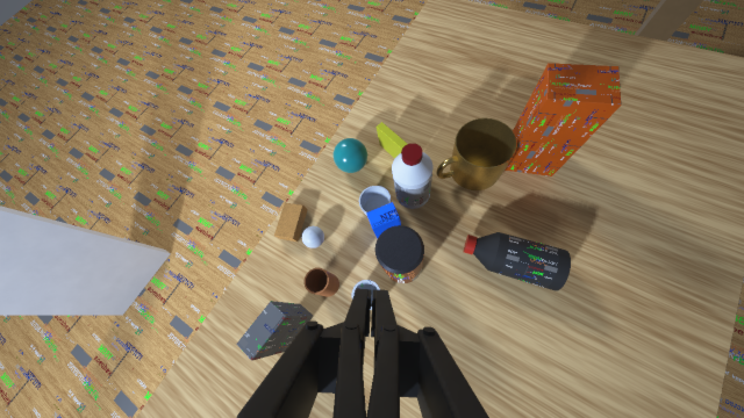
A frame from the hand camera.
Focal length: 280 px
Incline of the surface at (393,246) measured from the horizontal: 0°
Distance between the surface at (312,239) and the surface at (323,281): 7.7cm
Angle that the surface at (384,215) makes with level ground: 1°
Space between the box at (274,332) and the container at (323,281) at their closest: 3.4cm
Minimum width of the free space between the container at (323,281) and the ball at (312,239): 4.7cm
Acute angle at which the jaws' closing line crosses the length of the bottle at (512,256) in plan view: 17°
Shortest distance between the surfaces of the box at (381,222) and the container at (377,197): 1.0cm
